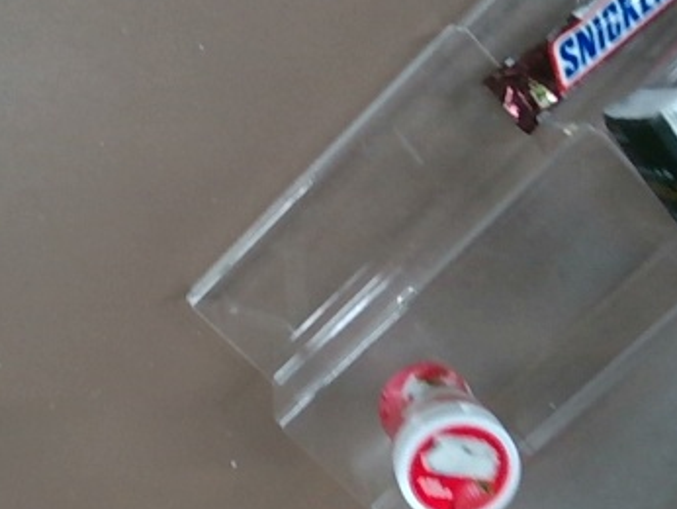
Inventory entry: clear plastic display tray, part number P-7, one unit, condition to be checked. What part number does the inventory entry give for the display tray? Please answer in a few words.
Part number P-7.
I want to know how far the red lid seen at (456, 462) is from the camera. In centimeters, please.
Approximately 34.2 centimetres
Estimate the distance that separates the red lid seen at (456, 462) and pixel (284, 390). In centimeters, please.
Approximately 18.7 centimetres
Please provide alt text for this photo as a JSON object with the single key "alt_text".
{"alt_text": "A Snickers bar and a red and white container with a round lid on a clear plastic holder, against a brown surface."}
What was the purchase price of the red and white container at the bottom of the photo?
The photo cannot tell.
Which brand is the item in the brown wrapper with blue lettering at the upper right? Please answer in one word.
Snickers
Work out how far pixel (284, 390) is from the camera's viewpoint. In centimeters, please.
Approximately 50.6 centimetres
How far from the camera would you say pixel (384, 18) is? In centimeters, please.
Approximately 47.4 centimetres
